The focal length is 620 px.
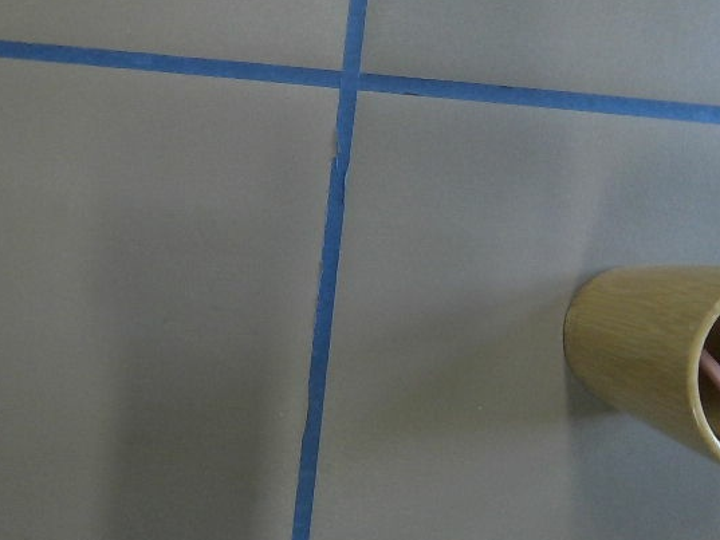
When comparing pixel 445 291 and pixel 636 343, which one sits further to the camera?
pixel 445 291

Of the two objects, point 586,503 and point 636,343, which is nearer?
point 636,343

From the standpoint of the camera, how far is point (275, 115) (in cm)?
35.7

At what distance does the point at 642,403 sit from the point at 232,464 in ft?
0.724

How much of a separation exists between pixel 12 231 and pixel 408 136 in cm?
23.7

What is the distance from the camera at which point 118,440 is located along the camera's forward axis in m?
0.357

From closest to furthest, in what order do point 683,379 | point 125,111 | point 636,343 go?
point 683,379 → point 636,343 → point 125,111

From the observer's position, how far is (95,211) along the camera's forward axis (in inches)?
14.01

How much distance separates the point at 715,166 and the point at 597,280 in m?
0.095

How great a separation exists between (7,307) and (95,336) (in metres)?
0.055

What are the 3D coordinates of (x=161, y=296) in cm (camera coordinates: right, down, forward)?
(-11.5, 1.6, 35.7)

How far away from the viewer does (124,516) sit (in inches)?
14.06

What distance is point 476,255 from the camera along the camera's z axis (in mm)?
358

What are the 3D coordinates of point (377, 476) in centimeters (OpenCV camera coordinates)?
(1.0, 11.9, 35.8)

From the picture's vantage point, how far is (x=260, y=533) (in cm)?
35.8

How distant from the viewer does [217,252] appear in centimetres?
35.7

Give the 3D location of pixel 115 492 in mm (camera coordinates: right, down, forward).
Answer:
(-142, 130, 357)

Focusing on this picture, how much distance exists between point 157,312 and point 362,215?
0.132m

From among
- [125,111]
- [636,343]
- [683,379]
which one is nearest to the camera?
[683,379]

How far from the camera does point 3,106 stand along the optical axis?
35.5cm

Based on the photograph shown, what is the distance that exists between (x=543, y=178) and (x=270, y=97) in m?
0.164

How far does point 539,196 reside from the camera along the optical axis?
35.8 centimetres
